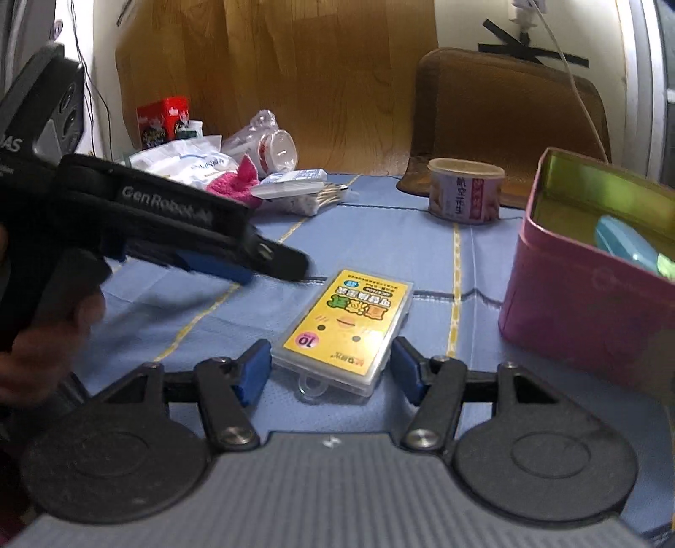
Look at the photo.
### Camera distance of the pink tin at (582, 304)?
11.6 cm

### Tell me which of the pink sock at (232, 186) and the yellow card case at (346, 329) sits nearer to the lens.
The yellow card case

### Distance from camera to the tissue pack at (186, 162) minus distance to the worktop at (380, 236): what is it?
9.6 cm

